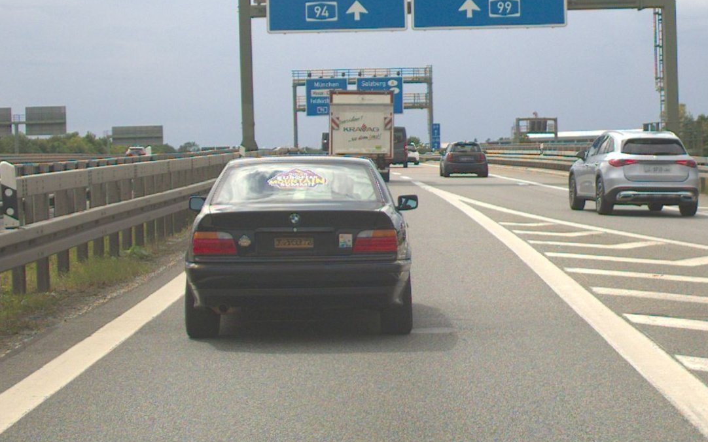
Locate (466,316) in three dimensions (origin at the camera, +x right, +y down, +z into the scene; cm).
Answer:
(95, 80, 1894)

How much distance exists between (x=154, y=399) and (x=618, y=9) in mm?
64839

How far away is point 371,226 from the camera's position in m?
14.9

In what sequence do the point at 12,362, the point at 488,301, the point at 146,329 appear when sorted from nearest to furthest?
the point at 12,362 < the point at 146,329 < the point at 488,301

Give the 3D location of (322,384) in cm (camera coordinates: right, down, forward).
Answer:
(-19, 101, 1404)

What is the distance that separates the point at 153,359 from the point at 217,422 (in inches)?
137

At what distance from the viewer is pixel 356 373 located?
1442 centimetres

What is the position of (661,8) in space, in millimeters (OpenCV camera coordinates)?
(10559, -7242, 76630)

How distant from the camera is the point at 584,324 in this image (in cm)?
1782

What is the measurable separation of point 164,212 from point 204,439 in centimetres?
1663

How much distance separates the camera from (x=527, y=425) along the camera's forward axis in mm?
11613

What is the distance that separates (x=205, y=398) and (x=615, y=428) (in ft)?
8.85

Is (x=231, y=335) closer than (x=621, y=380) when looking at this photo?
No

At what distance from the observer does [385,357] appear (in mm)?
15419

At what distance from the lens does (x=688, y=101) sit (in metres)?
76.6

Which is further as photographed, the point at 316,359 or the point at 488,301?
the point at 488,301

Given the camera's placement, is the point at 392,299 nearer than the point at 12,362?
Yes

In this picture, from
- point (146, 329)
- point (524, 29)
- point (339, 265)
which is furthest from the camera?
point (524, 29)

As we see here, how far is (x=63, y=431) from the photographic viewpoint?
11763mm

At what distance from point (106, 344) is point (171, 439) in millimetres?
5454

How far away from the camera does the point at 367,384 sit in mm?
13759

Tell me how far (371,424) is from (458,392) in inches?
53.0

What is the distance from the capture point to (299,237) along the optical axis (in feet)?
49.3
